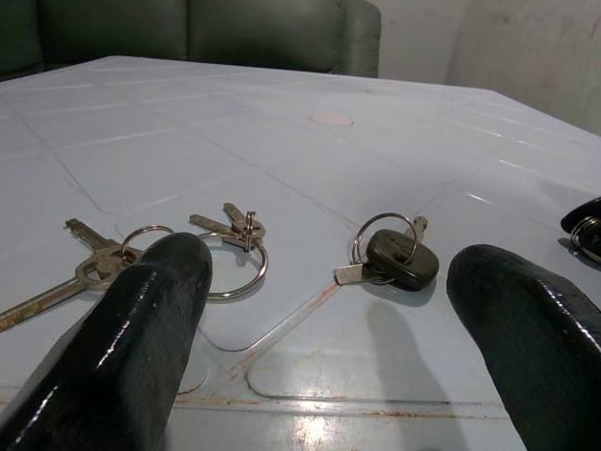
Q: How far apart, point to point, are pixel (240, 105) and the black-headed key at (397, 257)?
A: It's about 14 in.
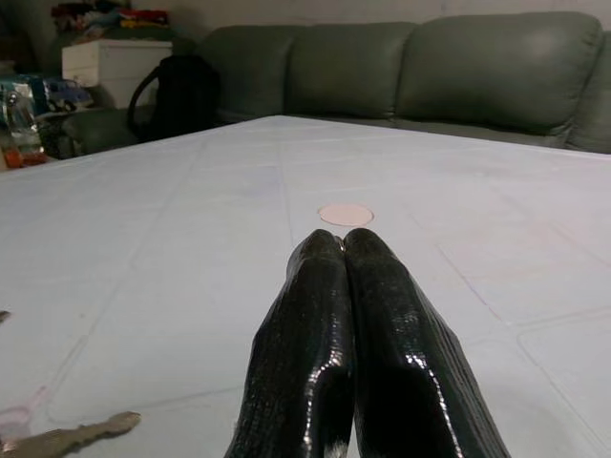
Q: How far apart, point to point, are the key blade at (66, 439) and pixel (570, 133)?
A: It's about 53 in.
